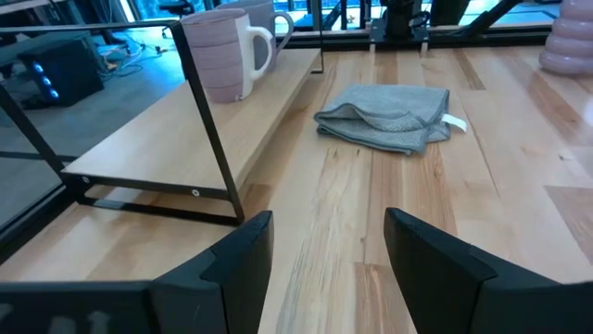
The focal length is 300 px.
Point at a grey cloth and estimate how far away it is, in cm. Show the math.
Position in the image: (384, 116)
Edge pixels: (314, 119), (440, 119)
Size in pixels = 440 - 314 = 126 px
Real size ≈ 16.4 cm
Distance = focal length × real size / size in pixels = 300 × 16.4 / 126 = 39.0 cm
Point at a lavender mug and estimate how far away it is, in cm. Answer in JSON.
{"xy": [220, 33], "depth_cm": 34.4}
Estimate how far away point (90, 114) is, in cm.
260.7
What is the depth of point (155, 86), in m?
2.996
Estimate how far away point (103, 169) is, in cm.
30.7
